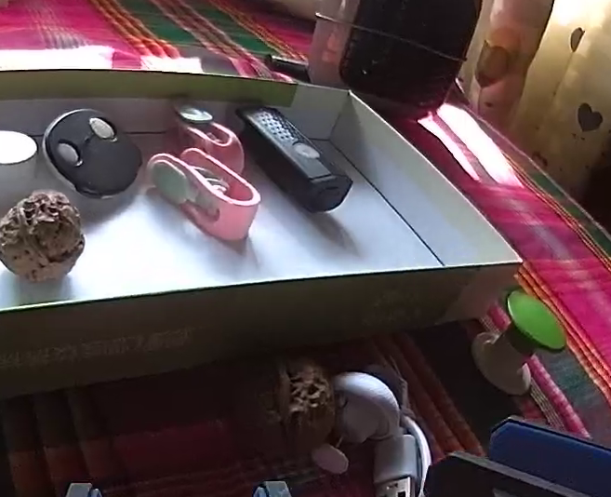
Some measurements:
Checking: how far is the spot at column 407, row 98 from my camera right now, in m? 0.424 m
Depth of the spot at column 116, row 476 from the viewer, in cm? 13.6 cm
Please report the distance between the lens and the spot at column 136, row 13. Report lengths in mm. 459 mm
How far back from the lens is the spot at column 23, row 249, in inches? 6.2 in
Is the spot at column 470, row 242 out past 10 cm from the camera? Yes
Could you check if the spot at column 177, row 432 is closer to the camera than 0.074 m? No
